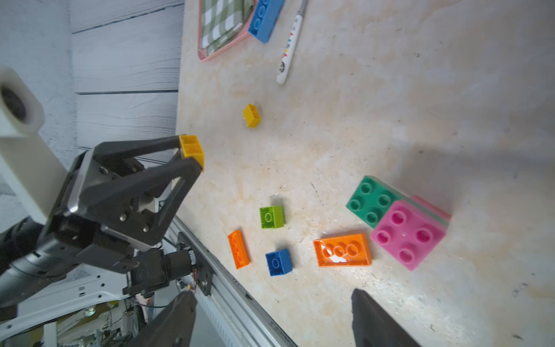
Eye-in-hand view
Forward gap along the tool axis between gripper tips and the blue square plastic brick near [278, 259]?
0.127m.
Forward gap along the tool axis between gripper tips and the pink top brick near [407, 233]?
0.049m.
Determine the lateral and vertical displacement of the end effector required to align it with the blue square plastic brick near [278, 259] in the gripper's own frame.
Right 0.005m, down 0.111m.
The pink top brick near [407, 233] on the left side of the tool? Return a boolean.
False
